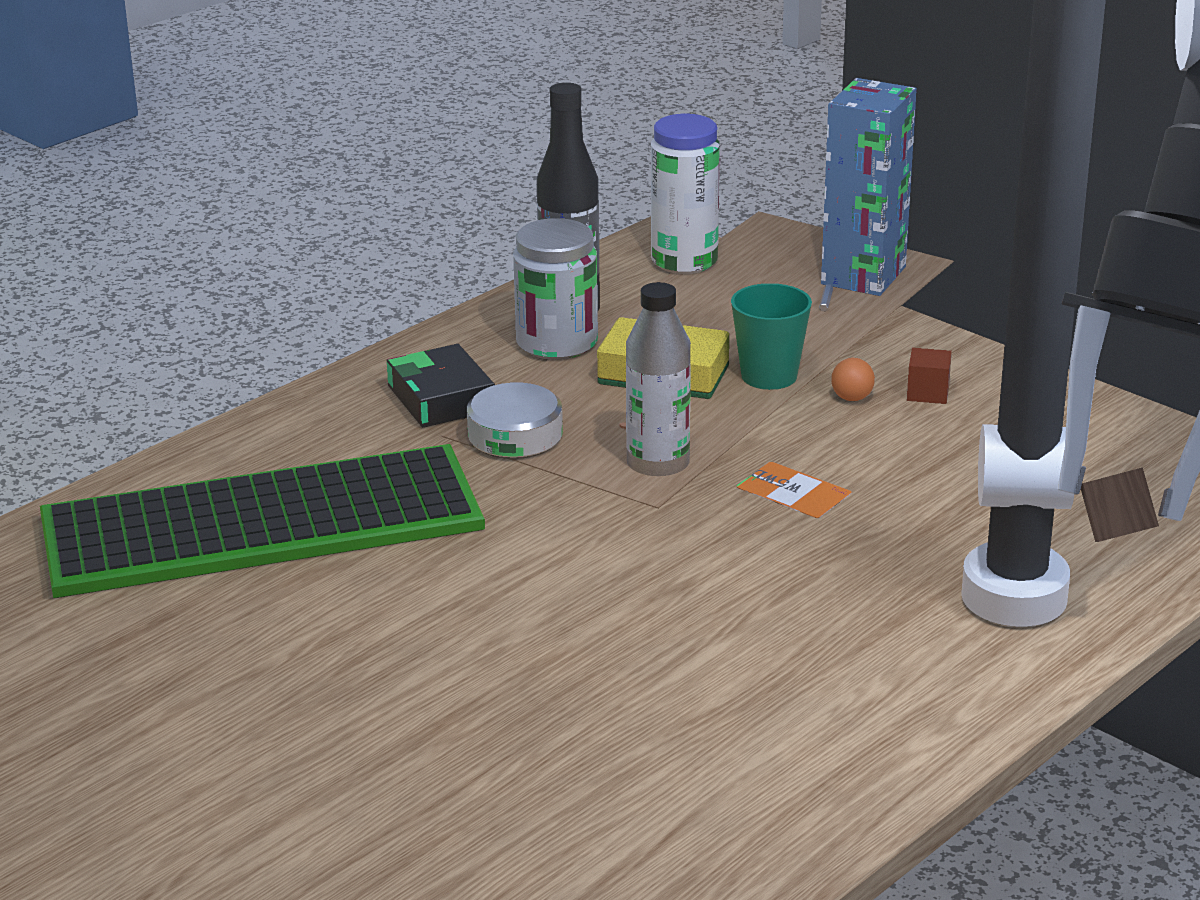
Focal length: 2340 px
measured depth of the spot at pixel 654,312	1.98 meters.
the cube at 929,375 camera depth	2.14 meters.
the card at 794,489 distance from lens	2.02 meters.
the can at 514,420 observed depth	2.06 meters.
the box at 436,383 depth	2.13 meters.
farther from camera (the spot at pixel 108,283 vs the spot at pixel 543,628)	The spot at pixel 108,283.
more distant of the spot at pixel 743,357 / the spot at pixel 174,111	The spot at pixel 174,111.
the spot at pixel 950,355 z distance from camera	2.16 meters.
